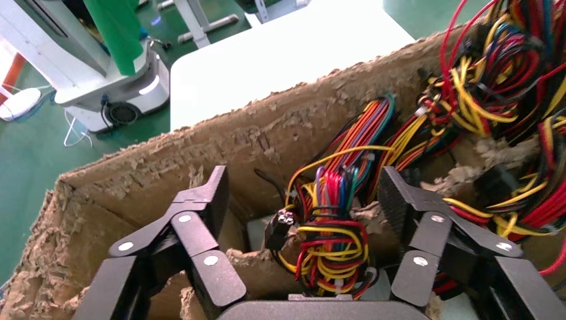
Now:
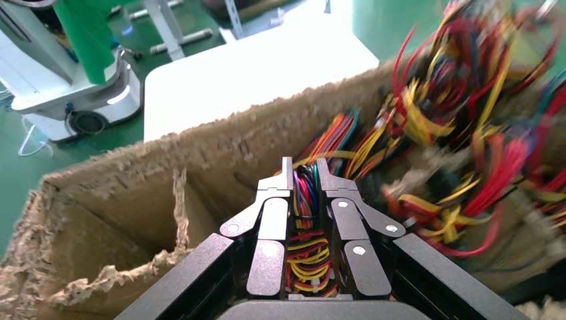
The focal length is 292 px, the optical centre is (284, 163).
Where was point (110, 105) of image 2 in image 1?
[142, 95]
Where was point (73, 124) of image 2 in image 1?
[109, 115]
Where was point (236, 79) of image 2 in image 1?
[261, 64]
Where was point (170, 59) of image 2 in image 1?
[196, 47]
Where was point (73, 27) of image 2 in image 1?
[103, 20]
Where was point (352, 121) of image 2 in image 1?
[387, 109]
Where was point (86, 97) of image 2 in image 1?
[119, 89]
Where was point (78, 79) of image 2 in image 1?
[111, 71]
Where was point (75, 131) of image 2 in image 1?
[111, 122]
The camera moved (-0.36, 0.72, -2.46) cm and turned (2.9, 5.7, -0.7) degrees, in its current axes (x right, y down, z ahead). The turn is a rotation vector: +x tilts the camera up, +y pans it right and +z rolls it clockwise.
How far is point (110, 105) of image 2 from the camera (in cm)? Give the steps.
Match in image 1: (142, 95)
Lens distortion: small
Corrected for the turn = (142, 95) rotated by (-2.9, -5.7, 0.7) degrees = (107, 105)
Shift in x = 107 - 110 = -3 px, too small to triangulate
Depth by eye ~ 172.3 cm
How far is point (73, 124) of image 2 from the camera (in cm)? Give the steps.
Match in image 1: (109, 115)
Lens distortion: small
Corrected for the turn = (109, 115) rotated by (-2.9, -5.7, 0.7) degrees = (69, 125)
Shift in x = 69 - 73 = -4 px, too small to triangulate
Depth by eye ~ 173.4 cm
